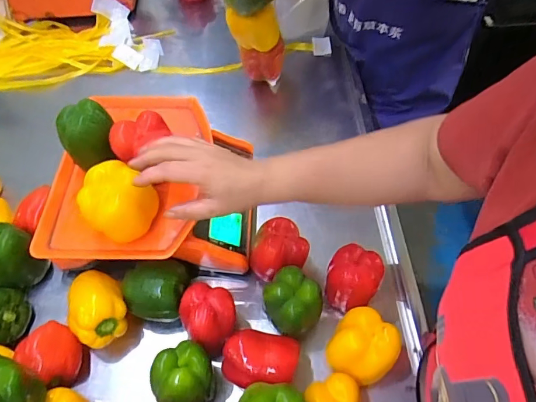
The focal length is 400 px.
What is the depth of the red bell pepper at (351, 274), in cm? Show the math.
Opposite edges: (345, 244), (345, 312)
Physical size ≈ 9.3 cm
Apparent size = 312 − 244 = 68 px
Distance = focal length × physical size ÷ apparent size = 400 × 9.3 ÷ 68 = 54.7 cm
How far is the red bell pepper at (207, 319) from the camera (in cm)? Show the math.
Opposite edges: (211, 286), (211, 356)
Physical size ≈ 9.4 cm
Apparent size = 356 − 286 = 70 px
Distance = focal length × physical size ÷ apparent size = 400 × 9.4 ÷ 70 = 53.7 cm
